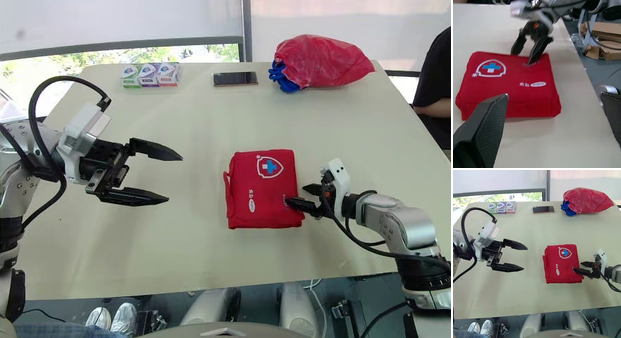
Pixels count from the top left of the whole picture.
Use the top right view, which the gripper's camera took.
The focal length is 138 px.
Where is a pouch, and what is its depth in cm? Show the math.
Location: (508, 84)
Edge pixels: (460, 86), (554, 82)
Size in pixels = sqrt((554 - 460)^2 + (86 - 82)^2) = 94 px
Real size ≈ 16.8 cm
Depth = focal length * real size / size in pixels = 138 * 16.8 / 94 = 24.7 cm
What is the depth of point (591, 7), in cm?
34.3
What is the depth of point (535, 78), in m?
0.27
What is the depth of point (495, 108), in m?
0.08
